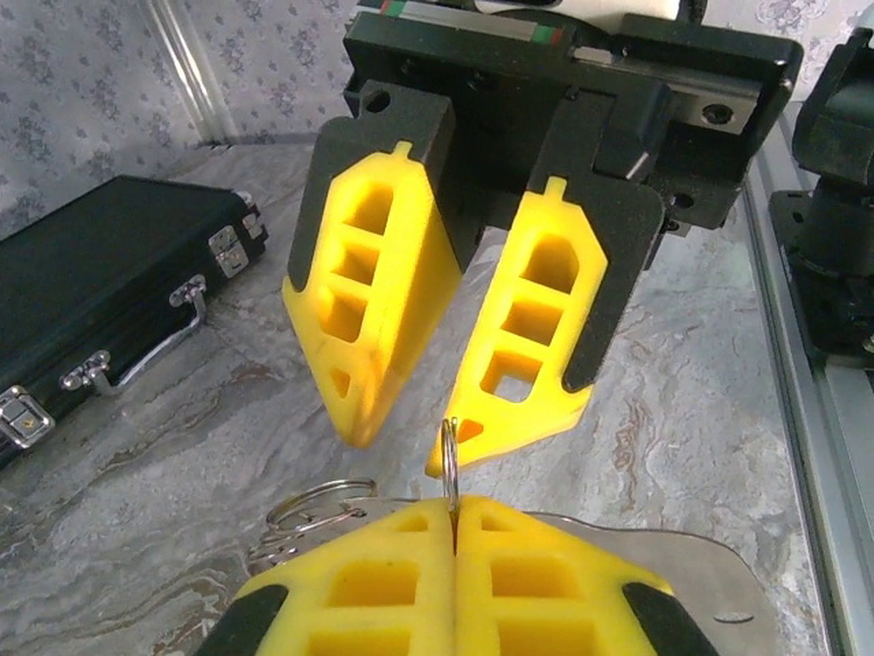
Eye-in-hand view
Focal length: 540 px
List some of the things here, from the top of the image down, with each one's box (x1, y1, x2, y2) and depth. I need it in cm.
black briefcase: [0, 176, 268, 465], 39.1 cm
silver metal plate: [243, 212, 264, 239], 48.1 cm
silver metal plate: [208, 226, 250, 279], 46.8 cm
silver metal plate: [0, 385, 55, 450], 34.9 cm

